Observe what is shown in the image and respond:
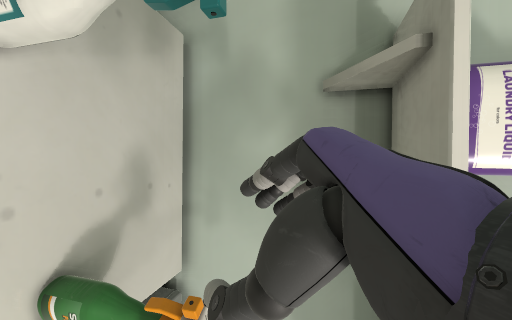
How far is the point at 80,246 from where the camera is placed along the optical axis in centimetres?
34.9

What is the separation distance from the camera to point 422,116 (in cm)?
34.5

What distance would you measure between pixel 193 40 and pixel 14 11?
46.0 cm

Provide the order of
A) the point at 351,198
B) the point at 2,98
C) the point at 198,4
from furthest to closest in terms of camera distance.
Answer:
the point at 198,4 > the point at 2,98 > the point at 351,198

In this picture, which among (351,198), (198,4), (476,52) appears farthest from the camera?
(198,4)

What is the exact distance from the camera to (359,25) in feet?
1.70

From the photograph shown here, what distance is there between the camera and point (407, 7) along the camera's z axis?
0.49 m

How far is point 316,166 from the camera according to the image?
0.10 meters

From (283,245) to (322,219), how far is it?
0.056ft

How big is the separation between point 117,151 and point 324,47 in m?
0.48

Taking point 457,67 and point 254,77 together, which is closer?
point 457,67

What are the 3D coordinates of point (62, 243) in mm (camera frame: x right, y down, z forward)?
(-264, 114, 325)

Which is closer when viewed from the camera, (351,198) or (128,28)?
(351,198)

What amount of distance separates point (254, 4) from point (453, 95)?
0.49 meters

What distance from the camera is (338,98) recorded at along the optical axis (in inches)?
20.86

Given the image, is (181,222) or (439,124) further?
(181,222)

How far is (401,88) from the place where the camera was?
44.0 cm

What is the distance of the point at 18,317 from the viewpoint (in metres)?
0.28

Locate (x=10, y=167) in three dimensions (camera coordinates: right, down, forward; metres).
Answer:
(-0.278, 0.009, 0.270)

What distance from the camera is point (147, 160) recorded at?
1.574ft

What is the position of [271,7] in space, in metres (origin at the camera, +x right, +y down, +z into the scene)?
(0.037, -0.366, 0.570)

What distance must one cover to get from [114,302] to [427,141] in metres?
0.45

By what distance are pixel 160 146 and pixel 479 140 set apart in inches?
21.58
